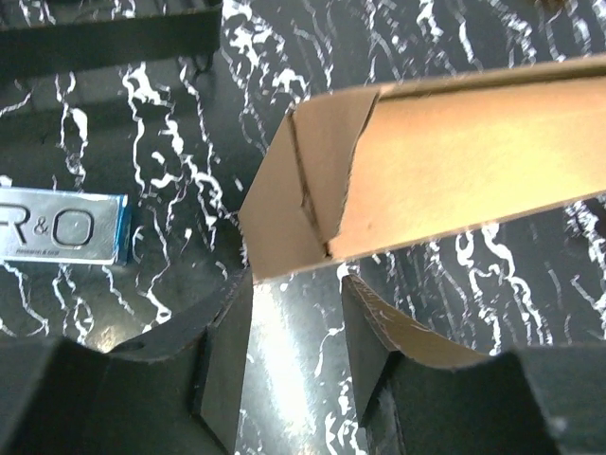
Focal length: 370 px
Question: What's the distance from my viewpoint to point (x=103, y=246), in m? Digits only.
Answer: 0.245

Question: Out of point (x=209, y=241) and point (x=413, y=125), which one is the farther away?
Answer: point (x=209, y=241)

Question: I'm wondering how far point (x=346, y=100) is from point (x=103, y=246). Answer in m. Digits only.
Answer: 0.204

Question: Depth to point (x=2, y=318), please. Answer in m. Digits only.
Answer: 0.255

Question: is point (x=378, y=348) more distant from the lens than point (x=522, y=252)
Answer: No.

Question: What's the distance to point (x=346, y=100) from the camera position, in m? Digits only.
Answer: 0.112

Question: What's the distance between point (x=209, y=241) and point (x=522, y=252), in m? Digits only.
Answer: 0.322

